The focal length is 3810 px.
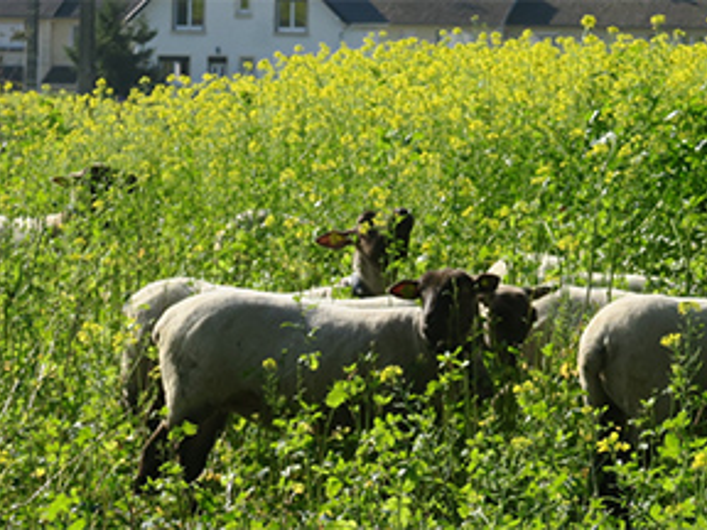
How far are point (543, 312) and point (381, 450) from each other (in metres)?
5.18

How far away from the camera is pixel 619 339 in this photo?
13.6m

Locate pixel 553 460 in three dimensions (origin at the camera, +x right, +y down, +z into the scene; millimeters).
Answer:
(548, 536, 10439)

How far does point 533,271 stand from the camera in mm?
15959

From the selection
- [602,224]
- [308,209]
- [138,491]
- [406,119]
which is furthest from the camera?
[406,119]

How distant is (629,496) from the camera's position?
39.2 feet

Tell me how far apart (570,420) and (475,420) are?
1.15m

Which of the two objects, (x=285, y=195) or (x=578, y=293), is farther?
(x=285, y=195)

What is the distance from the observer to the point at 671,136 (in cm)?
1949

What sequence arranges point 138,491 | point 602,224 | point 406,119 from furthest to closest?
point 406,119 > point 602,224 > point 138,491

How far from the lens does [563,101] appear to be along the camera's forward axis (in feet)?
71.4

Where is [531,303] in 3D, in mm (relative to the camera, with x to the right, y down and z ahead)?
(623, 133, 13337)

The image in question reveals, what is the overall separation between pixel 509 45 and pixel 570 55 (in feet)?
12.9

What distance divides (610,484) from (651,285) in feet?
13.1

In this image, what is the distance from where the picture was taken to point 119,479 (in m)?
11.2

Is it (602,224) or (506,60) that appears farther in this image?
(506,60)

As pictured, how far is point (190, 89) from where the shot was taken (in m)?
33.6

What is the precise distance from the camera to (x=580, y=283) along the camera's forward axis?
1566 cm

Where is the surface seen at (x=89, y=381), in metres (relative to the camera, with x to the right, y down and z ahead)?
(-0.82, 0.36, 11.96)

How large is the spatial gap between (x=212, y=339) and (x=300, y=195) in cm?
606

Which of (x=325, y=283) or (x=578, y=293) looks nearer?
(x=578, y=293)

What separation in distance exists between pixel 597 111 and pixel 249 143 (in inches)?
228

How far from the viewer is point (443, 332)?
44.1 ft
